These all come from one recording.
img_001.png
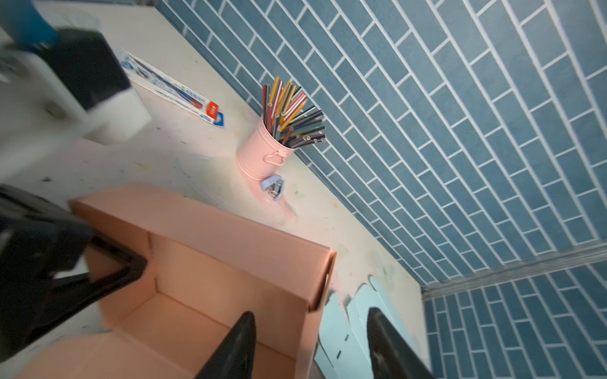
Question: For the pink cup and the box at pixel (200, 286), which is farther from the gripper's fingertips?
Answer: the pink cup

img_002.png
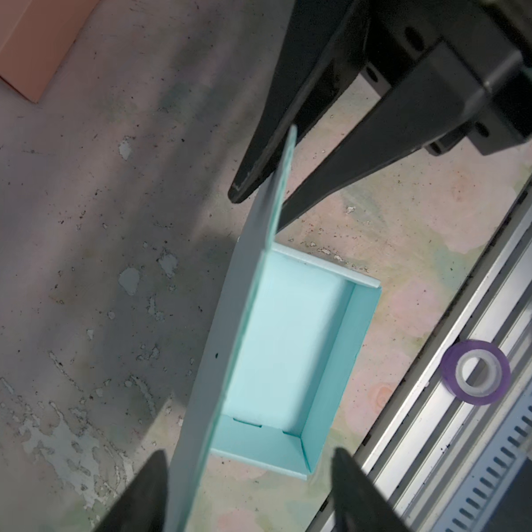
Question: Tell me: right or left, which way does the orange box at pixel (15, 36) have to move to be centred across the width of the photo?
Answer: right

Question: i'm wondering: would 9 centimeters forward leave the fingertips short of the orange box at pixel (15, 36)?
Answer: yes

